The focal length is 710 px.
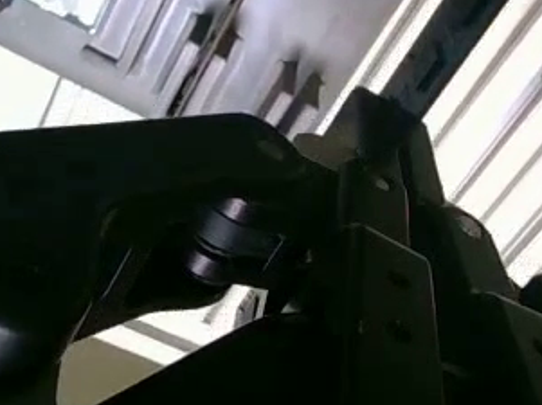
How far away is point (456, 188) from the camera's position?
11.59 inches

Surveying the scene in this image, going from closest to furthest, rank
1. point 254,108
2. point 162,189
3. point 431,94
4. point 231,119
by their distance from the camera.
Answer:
point 162,189
point 231,119
point 431,94
point 254,108

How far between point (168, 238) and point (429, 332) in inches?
1.61

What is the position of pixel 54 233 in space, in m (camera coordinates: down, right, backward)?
(0.003, -0.023, -0.080)

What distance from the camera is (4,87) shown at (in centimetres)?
28.7

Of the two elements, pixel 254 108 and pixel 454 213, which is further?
pixel 254 108

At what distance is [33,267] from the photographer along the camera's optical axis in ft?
0.25

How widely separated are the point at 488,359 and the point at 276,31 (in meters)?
0.19

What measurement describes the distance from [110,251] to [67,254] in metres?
0.01

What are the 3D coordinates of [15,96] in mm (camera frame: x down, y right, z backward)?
(-42, -99, -288)

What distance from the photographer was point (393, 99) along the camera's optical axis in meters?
0.15

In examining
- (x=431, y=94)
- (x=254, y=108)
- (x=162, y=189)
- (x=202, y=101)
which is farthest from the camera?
(x=254, y=108)

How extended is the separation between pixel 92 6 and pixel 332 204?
16.5 centimetres

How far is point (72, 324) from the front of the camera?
74 millimetres

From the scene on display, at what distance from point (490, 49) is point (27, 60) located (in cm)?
17.3

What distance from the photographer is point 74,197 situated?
8.6 centimetres

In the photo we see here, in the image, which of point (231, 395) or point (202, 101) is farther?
point (202, 101)

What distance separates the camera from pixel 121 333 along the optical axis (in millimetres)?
355

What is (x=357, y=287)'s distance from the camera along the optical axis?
8.6 centimetres

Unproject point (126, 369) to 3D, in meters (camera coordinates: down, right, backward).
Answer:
(0.082, -0.070, -0.367)

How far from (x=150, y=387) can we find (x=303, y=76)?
0.20m

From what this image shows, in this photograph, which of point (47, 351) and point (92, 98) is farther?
point (92, 98)

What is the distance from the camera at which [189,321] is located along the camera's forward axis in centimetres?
34.9
